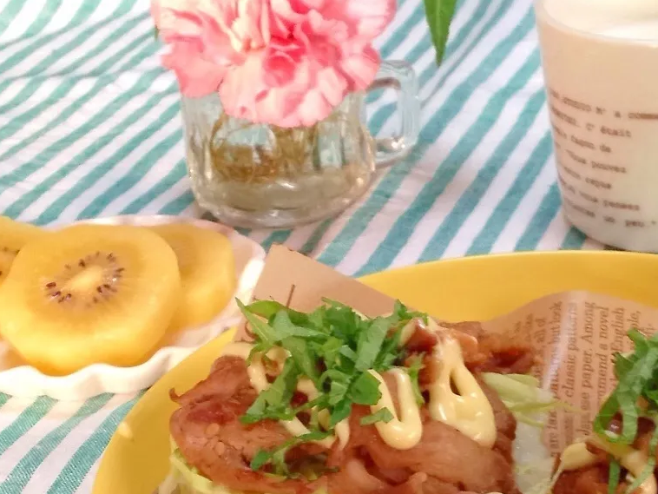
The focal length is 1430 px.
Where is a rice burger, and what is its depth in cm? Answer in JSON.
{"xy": [353, 453], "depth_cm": 33.1}
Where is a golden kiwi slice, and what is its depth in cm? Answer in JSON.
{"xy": [200, 272], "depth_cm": 44.0}
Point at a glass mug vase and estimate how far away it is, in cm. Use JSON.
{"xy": [293, 157], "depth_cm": 47.0}
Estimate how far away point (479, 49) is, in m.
0.619
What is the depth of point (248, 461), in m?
0.332
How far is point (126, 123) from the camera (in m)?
0.581
